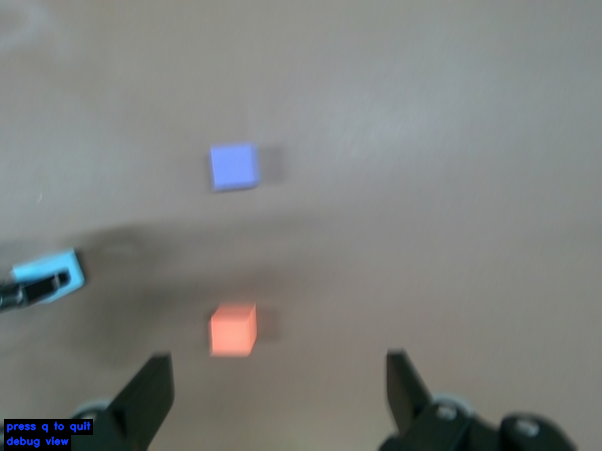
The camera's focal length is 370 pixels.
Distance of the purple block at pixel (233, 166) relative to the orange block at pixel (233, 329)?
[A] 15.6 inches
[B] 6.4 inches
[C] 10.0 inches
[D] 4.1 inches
C
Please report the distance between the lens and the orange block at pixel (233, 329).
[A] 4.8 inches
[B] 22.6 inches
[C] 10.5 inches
B
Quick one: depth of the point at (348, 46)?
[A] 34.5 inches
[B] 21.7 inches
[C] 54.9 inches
B
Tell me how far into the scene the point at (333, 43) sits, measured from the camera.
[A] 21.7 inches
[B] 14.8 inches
A
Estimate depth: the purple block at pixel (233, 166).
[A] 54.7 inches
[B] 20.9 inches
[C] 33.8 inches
B
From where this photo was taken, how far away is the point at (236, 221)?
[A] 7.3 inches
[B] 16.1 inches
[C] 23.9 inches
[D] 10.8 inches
C
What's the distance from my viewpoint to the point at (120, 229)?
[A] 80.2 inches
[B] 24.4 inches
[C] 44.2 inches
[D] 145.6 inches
B
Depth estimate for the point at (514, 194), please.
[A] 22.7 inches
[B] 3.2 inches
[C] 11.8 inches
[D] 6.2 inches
A
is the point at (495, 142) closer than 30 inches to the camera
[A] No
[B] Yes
B
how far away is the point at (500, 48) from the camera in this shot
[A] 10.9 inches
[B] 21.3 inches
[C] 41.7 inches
B
